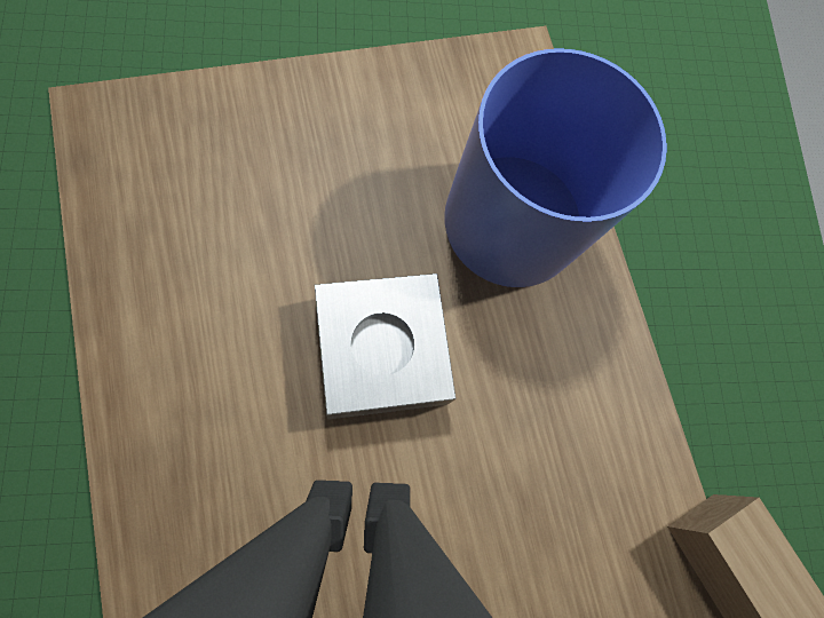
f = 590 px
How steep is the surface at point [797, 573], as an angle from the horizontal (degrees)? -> 0
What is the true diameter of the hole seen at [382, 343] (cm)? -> 3.4
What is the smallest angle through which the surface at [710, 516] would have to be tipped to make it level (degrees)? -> 90
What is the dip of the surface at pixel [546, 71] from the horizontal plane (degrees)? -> 90
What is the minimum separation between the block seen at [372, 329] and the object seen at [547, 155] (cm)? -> 2.6
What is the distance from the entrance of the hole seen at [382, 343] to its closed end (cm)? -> 0.8
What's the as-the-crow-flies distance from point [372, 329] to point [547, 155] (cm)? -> 15.6
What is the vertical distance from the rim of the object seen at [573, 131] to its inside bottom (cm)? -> 9.7
